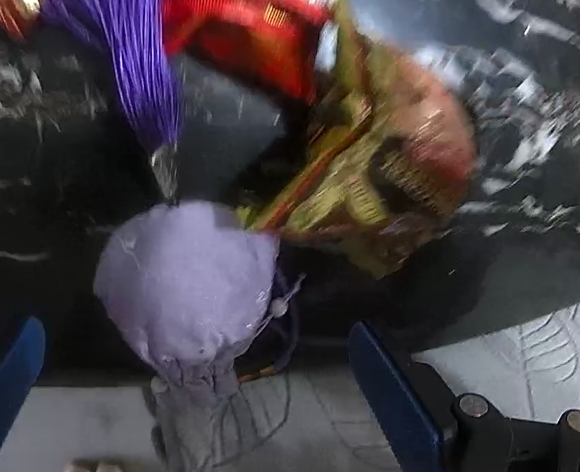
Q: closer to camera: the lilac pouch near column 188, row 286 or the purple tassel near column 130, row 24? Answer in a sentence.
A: In the comparison between the lilac pouch near column 188, row 286 and the purple tassel near column 130, row 24, the closer to the camera is the purple tassel.
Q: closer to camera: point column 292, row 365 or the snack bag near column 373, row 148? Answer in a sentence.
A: In the comparison between point column 292, row 365 and the snack bag near column 373, row 148, the closer to the camera is the snack bag near column 373, row 148.
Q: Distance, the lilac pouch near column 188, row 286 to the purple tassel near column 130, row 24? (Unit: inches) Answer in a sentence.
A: Between the lilac pouch near column 188, row 286 and the purple tassel near column 130, row 24, the distance is 3.2 in.
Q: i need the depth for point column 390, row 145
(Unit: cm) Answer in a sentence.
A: From where the picture was taken, point column 390, row 145 is about 11.6 cm away.
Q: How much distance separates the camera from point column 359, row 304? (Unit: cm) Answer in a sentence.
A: Measured from the camera, point column 359, row 304 is 19.1 cm away.
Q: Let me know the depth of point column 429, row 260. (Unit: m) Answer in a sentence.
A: The camera is separated from point column 429, row 260 by 0.197 m.
